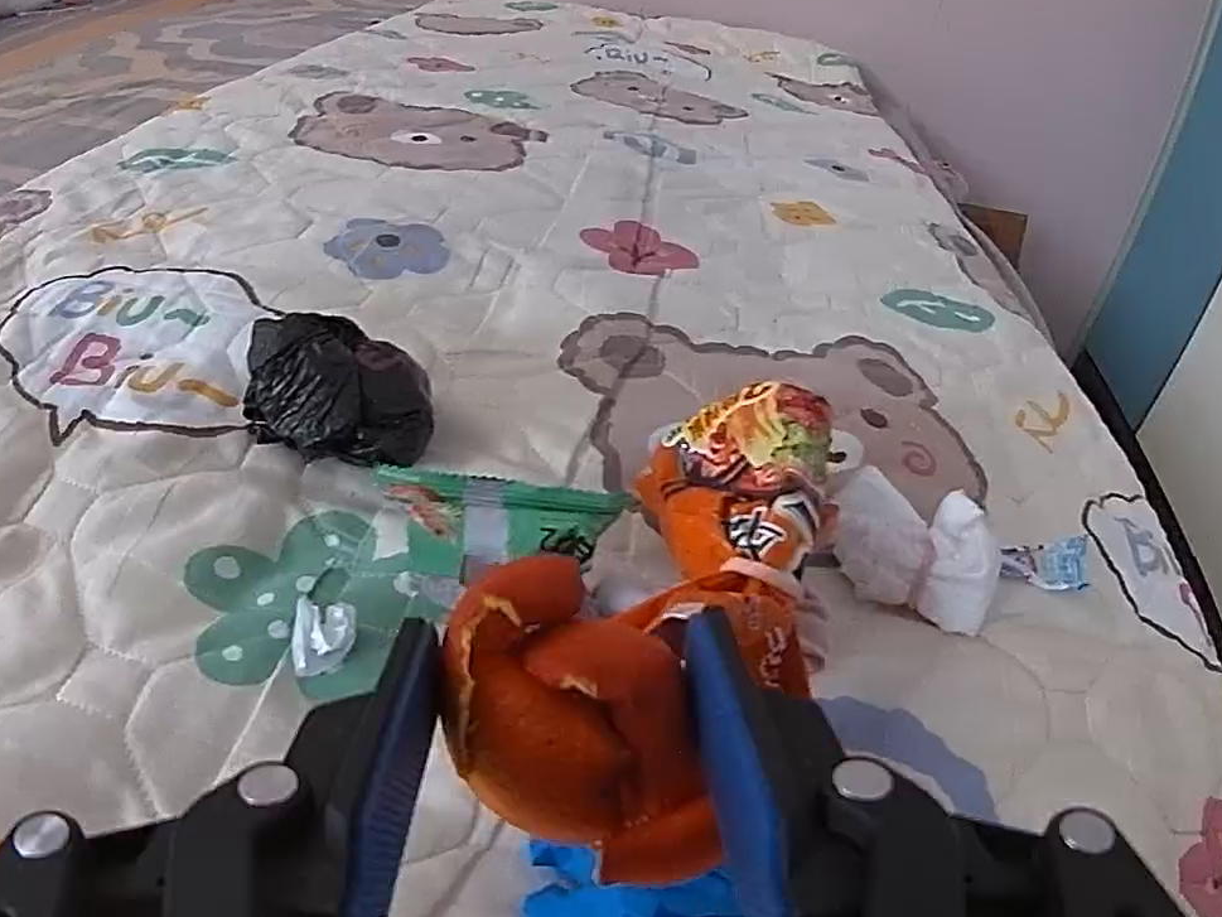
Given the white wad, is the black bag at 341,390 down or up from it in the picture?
Up

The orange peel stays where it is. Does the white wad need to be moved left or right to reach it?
Left

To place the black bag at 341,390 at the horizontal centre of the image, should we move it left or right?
Right

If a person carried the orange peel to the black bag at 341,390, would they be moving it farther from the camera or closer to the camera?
Farther

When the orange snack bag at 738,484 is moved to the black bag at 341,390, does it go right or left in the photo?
Left

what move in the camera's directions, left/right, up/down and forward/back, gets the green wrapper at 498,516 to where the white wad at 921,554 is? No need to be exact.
Right by 16 centimetres / down by 2 centimetres / forward by 6 centimetres

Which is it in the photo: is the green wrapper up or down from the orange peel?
Up

